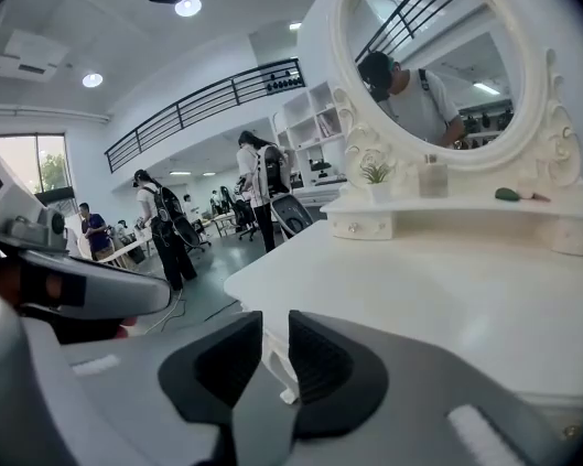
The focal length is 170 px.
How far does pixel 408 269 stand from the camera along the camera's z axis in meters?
0.277

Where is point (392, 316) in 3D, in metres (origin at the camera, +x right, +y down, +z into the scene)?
(0.140, 0.115, 0.201)

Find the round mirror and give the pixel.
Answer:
(441, 58)

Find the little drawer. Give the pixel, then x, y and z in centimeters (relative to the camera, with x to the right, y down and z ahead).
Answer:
(368, 227), at (18.7, -1.2, 38.9)

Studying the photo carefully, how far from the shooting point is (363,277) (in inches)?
11.72

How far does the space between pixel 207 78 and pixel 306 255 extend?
15.304 ft

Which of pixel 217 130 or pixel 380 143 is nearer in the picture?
pixel 380 143

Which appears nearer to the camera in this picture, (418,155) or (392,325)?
(392,325)

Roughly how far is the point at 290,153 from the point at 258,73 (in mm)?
3194

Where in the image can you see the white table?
[453,289]

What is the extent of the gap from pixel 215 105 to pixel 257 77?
1.139 m

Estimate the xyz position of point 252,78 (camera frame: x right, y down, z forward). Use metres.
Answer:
(-0.783, -3.422, 2.786)

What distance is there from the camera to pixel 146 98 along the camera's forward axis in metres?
2.534

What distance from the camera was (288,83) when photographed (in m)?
2.874

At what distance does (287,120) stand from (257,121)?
1.660 metres

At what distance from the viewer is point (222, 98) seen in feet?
9.594

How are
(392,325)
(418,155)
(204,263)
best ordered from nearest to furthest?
(392,325) < (418,155) < (204,263)

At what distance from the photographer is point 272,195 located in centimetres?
151.2

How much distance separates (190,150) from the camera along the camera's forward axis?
10.990ft

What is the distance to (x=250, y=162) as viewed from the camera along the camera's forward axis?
1.387m
